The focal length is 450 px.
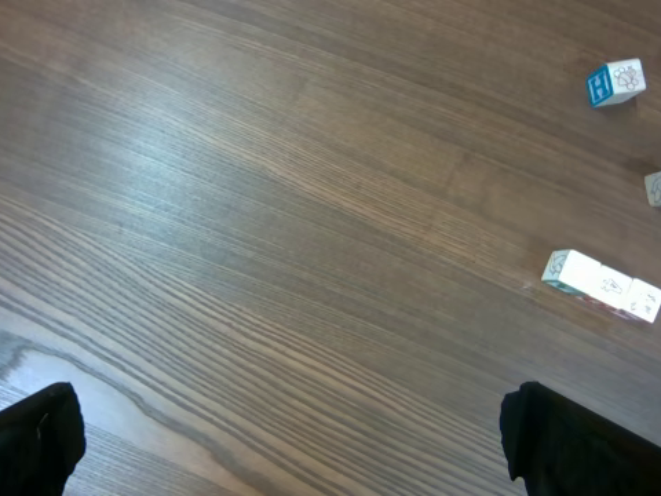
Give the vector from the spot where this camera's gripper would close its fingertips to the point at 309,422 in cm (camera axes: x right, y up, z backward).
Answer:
(-1.2, -12.2, -30.4)

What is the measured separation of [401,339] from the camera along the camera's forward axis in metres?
0.413

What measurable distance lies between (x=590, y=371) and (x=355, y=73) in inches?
13.92

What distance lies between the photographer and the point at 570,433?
0.080 m

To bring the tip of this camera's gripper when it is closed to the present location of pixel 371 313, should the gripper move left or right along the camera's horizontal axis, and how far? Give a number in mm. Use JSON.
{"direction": "right", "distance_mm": 44}

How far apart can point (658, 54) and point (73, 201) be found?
0.583 meters

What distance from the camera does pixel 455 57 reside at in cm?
44.3

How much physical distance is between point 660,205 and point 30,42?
0.624m

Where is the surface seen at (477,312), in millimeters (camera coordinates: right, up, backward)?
(134, -59, -421)

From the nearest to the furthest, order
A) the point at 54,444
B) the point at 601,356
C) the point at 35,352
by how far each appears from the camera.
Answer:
the point at 54,444
the point at 35,352
the point at 601,356

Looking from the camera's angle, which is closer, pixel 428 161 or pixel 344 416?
pixel 344 416

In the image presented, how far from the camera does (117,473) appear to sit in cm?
38.1

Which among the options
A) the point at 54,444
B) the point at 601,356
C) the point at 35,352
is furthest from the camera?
the point at 601,356

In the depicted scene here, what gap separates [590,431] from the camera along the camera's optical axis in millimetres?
75

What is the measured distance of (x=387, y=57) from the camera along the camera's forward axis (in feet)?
1.433

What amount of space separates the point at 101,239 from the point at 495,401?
15.35 inches

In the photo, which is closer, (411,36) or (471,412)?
(471,412)

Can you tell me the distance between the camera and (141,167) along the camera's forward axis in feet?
1.335

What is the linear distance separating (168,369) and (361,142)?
0.275 m

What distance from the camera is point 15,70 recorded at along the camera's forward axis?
405 millimetres

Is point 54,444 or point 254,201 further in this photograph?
point 254,201

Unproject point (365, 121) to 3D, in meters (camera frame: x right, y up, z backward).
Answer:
(0.032, 0.120, -0.429)

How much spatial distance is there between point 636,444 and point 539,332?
0.386 meters

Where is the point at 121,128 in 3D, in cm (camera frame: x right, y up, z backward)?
(-19.8, 11.3, -40.9)

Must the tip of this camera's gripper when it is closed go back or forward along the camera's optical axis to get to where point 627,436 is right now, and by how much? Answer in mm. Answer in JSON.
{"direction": "back", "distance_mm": 23}

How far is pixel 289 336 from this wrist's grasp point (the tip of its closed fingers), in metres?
0.315

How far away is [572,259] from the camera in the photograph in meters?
0.401
